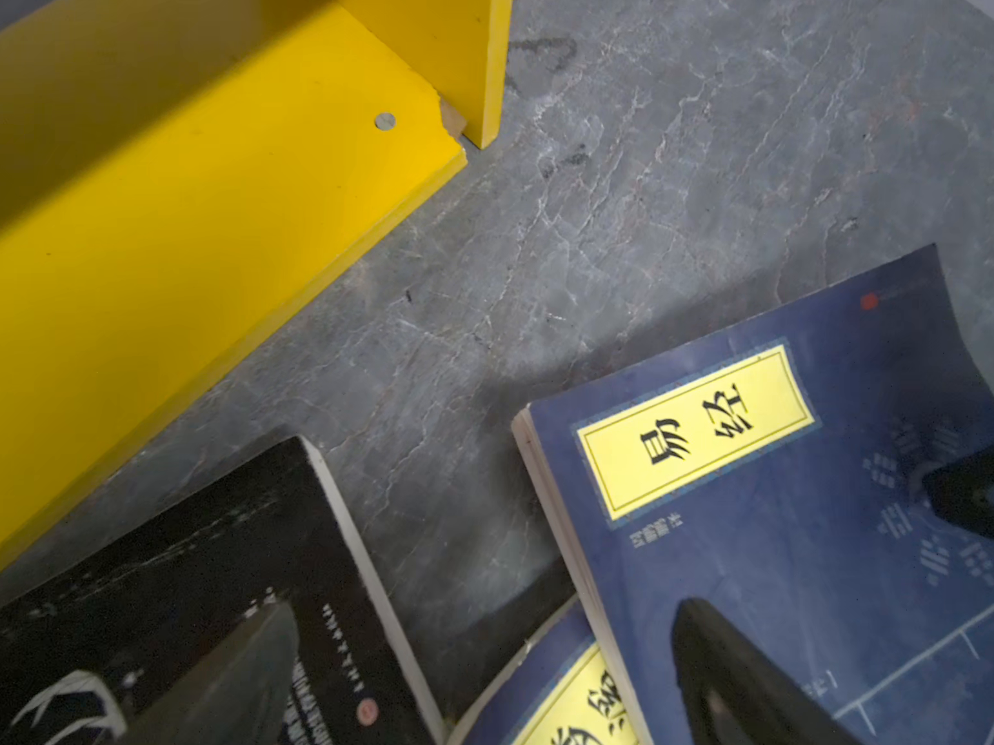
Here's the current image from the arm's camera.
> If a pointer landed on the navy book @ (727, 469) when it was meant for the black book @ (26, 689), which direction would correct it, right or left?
left
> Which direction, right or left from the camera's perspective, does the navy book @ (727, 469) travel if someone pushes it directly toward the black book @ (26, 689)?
left
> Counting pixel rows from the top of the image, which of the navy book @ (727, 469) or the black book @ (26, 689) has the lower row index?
the navy book
